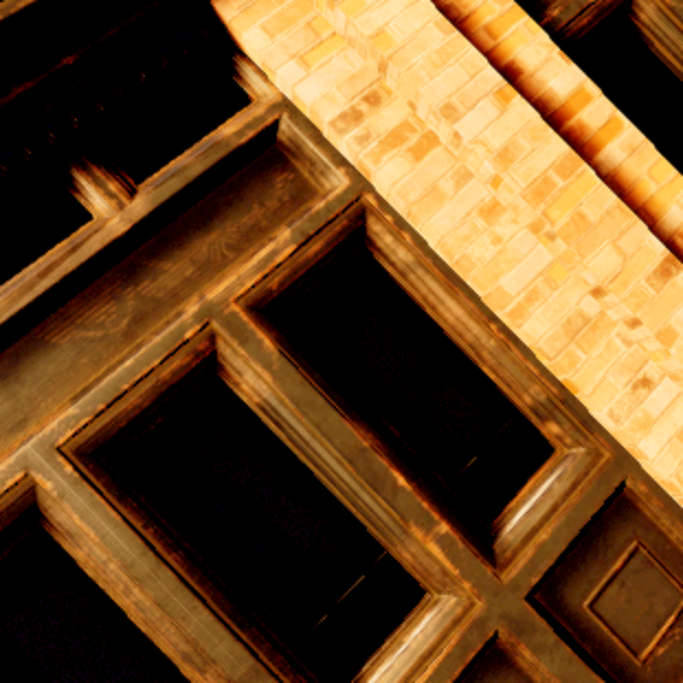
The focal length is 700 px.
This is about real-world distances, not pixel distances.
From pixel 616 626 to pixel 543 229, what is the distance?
1.52 metres

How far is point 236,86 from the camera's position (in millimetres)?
2837

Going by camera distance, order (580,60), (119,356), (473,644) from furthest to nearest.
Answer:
(580,60), (119,356), (473,644)

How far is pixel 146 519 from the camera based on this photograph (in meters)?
2.58

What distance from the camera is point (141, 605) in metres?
2.54

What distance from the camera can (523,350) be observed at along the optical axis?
265 cm

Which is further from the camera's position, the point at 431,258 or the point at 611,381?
the point at 431,258

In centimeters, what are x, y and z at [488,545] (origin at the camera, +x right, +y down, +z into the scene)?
(56, 75, 259)

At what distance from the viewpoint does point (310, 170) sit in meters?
2.80

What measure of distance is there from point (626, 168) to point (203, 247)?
66.4 inches

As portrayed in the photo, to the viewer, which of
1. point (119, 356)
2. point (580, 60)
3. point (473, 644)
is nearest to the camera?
point (473, 644)

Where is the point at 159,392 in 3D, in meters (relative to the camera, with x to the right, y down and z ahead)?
(-0.60, 0.17, 2.65)

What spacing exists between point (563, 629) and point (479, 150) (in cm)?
178

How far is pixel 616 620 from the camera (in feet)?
8.40

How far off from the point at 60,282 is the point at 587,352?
1887 millimetres

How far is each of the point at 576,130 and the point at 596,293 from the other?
0.69 m

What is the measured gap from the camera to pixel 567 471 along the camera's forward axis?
8.65 ft

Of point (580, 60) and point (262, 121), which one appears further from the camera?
point (580, 60)

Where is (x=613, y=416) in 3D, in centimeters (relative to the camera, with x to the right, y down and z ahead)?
(102, 28, 249)

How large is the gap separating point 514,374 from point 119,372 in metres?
1.42

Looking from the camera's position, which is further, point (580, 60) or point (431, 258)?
point (580, 60)

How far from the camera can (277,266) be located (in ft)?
8.89

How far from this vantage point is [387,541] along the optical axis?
264 centimetres
